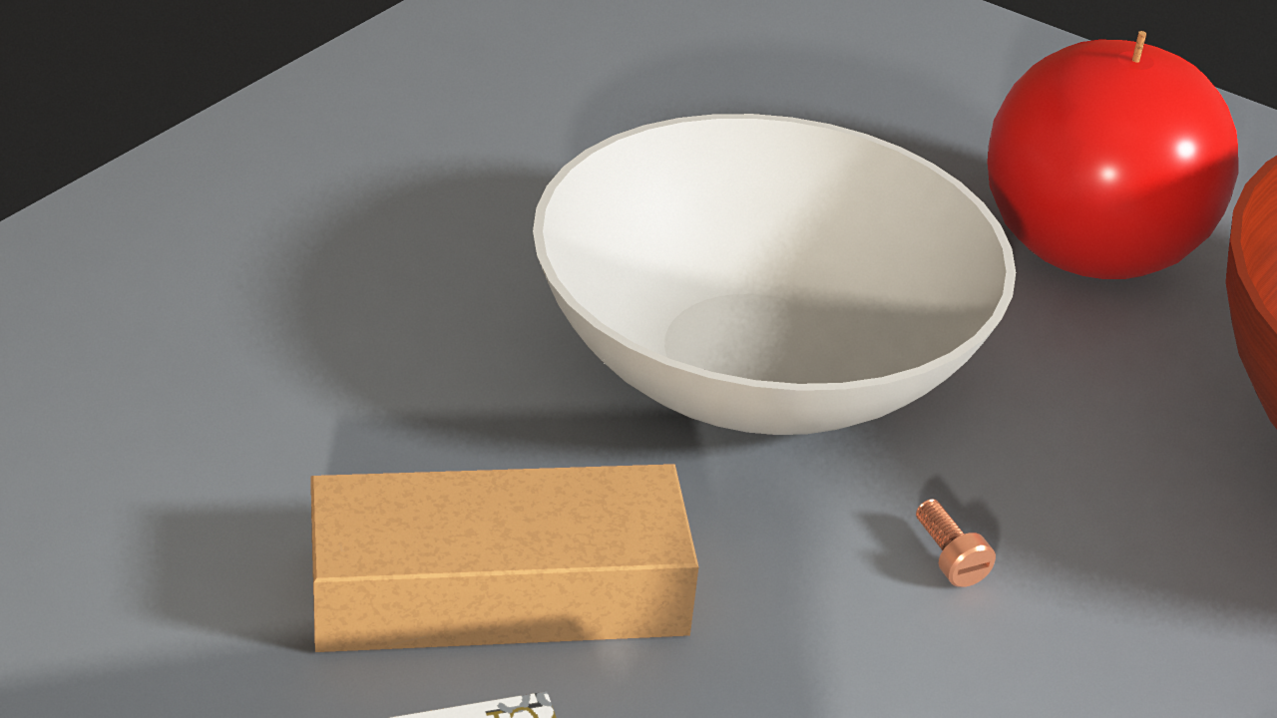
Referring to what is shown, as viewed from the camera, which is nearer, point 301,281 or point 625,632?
point 625,632

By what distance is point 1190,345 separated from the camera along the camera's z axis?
72.0cm

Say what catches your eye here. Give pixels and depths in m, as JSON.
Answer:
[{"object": "box", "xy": [500, 556], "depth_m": 0.574}, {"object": "bolt", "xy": [957, 546], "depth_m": 0.611}]

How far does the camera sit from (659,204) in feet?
2.360

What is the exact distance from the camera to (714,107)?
0.818m

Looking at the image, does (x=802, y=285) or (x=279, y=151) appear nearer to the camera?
(x=802, y=285)

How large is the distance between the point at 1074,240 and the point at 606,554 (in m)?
0.222

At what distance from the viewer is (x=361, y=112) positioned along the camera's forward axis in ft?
2.613

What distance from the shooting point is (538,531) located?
0.583m

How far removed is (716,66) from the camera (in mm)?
843

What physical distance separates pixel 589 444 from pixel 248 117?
215 mm

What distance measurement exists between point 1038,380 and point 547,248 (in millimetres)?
166

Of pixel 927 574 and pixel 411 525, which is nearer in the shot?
pixel 411 525

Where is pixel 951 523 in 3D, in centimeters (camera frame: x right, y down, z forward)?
(9.0, 4.7, 62.3)

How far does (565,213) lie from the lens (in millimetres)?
687

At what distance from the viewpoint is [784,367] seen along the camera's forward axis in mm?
687

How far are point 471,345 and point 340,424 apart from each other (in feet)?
0.185

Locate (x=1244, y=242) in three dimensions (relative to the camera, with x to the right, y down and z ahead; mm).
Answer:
(186, -36, 669)
